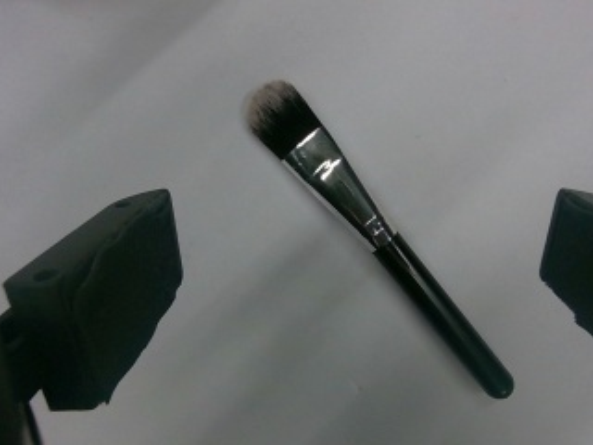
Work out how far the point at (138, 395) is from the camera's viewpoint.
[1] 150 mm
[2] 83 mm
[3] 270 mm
[1] 150 mm
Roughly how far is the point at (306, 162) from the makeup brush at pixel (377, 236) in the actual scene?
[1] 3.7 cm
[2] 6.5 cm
[1] 3.7 cm
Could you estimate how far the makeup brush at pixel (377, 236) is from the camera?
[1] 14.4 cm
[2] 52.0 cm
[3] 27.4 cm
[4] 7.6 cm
[1] 14.4 cm
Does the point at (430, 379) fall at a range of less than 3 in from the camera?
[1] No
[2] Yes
[1] No
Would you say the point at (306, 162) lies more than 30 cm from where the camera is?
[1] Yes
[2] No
[2] No
